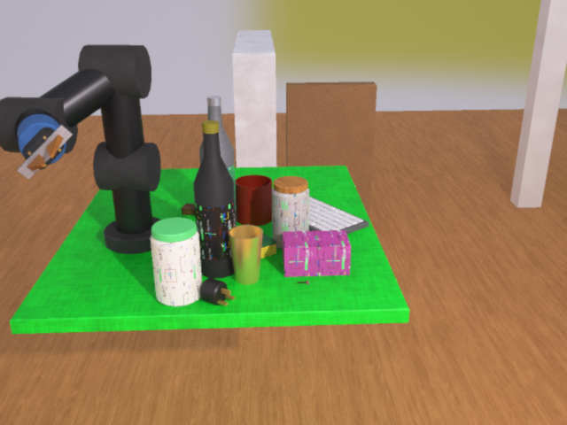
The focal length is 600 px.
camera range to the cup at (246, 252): 1.10 meters.
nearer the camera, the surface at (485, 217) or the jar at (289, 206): The jar at (289, 206).
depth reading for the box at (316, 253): 1.15 meters.
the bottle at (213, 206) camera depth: 1.10 meters.
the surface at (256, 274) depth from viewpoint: 1.14 meters.
